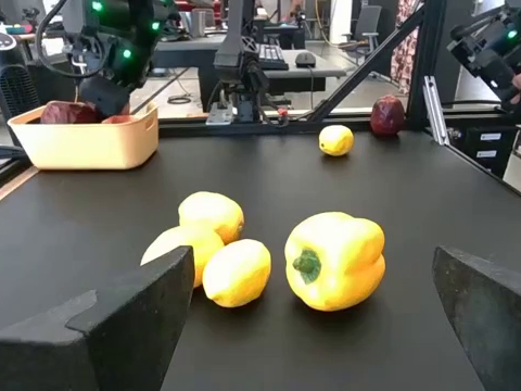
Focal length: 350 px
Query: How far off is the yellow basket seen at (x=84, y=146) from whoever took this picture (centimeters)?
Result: Maybe 53.5 cm.
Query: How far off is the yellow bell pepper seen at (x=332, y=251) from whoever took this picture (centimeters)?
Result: Maybe 27.6 cm.
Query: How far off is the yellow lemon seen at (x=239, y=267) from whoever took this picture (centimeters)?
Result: Maybe 28.7 cm.
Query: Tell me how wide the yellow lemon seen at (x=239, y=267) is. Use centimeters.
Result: Around 5.6 cm across.
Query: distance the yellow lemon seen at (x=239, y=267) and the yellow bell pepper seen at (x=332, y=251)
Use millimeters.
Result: Roughly 77 mm in a straight line.
